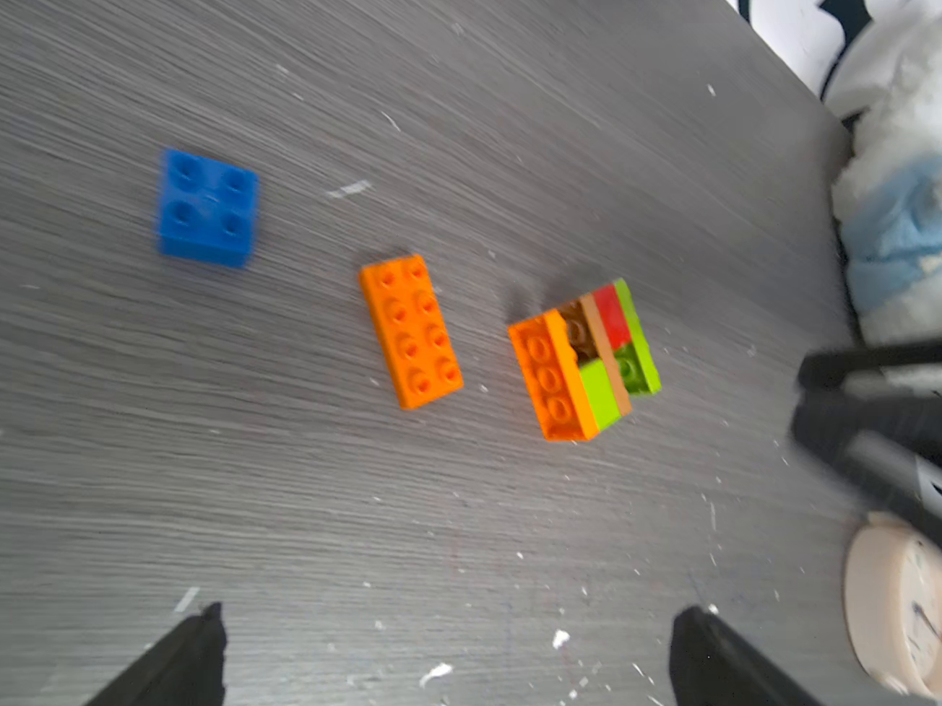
Horizontally, the small square blue lego brick at (208, 201) is offset from the gripper to the left.
I can touch the orange oblong brick at (396, 283) with my fingertips by moving 0.8 inches to the left, 0.8 inches up and 6.1 inches forward.
Projected onto the approach axis, the distance from the fingertips to the small square blue lego brick at (208, 201) comes to 4.9 inches.
Seen from the wrist camera, the lime green oblong brick at (641, 382) is offset from the fingertips by 4.4 inches to the right.
The along-axis distance from the fingertips to the lime green oblong brick at (641, 382) works out to 6.9 inches.
